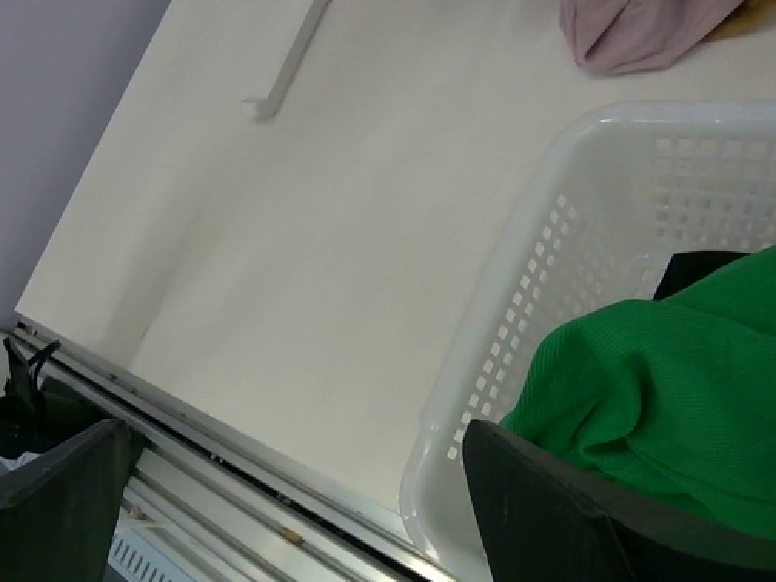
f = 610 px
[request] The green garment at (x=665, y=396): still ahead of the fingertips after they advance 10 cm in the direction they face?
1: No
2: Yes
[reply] 1
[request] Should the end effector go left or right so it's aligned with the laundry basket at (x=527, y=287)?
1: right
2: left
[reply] 1
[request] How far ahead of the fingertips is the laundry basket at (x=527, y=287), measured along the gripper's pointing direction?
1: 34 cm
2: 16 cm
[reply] 2
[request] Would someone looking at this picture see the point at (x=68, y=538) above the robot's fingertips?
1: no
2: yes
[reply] 1
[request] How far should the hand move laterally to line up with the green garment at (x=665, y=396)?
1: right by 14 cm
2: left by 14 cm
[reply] 1
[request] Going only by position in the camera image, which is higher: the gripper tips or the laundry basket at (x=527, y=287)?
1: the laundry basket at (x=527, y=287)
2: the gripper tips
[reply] 1
